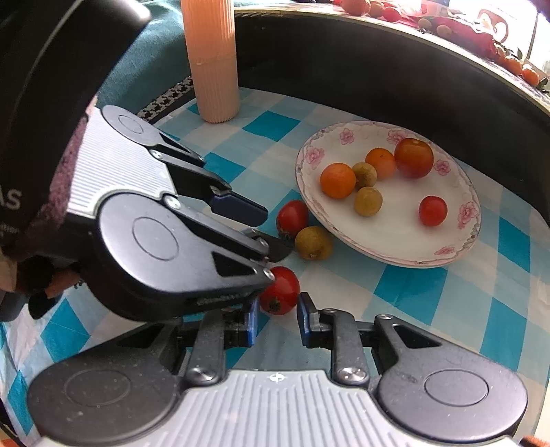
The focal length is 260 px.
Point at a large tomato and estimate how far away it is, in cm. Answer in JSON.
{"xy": [277, 300], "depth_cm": 14.0}
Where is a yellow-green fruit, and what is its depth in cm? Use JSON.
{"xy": [314, 244], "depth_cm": 18.5}
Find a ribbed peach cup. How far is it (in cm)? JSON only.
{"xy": [220, 92], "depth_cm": 27.5}
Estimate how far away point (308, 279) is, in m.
0.19
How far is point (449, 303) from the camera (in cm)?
17.2
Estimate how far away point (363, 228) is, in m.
0.21
